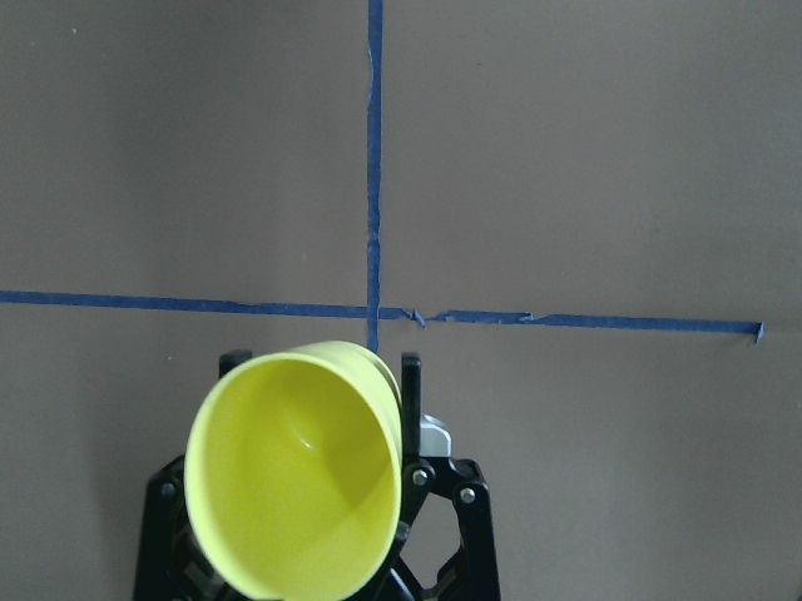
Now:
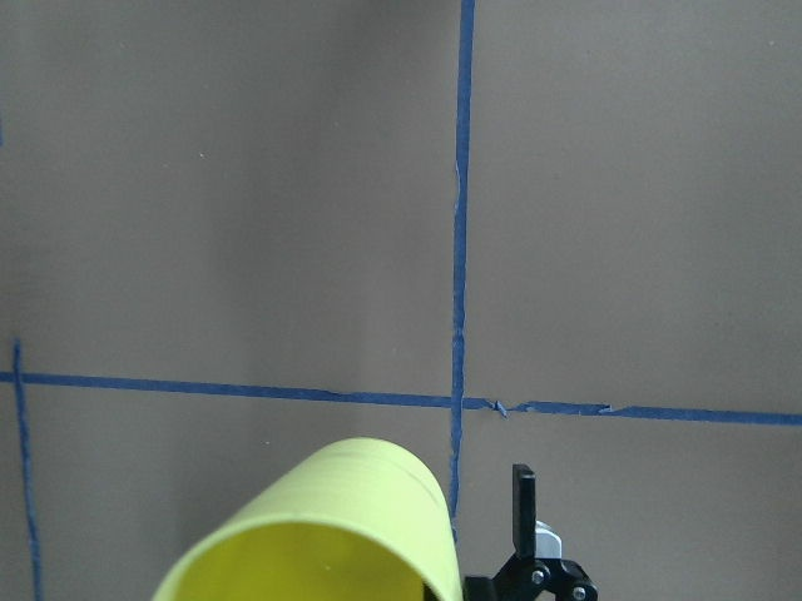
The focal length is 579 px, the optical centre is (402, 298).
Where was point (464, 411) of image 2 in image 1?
[380, 321]
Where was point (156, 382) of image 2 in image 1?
[41, 294]
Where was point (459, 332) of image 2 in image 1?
[374, 236]
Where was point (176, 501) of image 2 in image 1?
[74, 422]
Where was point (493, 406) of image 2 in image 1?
[410, 316]
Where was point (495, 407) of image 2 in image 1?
[413, 317]
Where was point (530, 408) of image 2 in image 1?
[449, 318]
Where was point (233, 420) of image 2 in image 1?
[131, 334]
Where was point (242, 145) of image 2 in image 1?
[122, 19]
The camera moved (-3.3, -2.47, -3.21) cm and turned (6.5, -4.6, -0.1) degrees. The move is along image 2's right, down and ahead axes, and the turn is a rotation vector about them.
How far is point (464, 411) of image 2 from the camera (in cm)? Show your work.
Same point in image 1: (380, 321)
Lens distortion: small
Corrected for the turn = (380, 321) rotated by (-6.5, 4.6, 0.1) degrees = (426, 387)
Shift in x = 426 - 464 = -38 px
Pixels from centre = 426 - 402 = 24 px
Depth = (focal length * move right - pixels from centre * move ahead) / shift = (579 * (-3.3) - 24 * (-3.21)) / (-38) = (-1910.7 - (-77.04)) / (-38) = -1833.66 / (-38) = 48.3 cm
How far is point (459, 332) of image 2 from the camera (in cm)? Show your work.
Same point in image 1: (374, 236)
Lens distortion: small
Corrected for the turn = (374, 236) rotated by (-6.5, 4.6, 0.1) degrees = (421, 302)
Shift in x = 421 - 459 = -38 px
Pixels from centre = 421 - 402 = 19 px
Depth = (focal length * move right - pixels from centre * move ahead) / shift = (579 * (-3.3) - 19 * (-3.21)) / (-38) = (-1910.7 - (-60.99)) / (-38) = -1849.71 / (-38) = 48.7 cm
